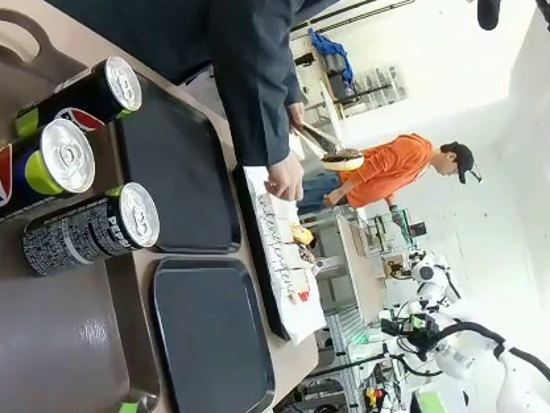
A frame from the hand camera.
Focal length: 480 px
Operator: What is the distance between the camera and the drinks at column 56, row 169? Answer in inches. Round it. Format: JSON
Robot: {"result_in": 11}
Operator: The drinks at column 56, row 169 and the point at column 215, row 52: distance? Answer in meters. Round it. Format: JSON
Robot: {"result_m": 0.50}
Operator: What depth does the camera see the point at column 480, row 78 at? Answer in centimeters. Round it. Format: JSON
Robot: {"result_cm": 424}
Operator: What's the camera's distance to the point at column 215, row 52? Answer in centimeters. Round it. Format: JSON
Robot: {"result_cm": 73}
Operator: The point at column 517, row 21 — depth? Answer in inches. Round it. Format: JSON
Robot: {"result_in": 146}
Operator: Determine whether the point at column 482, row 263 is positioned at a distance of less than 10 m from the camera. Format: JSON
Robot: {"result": true}
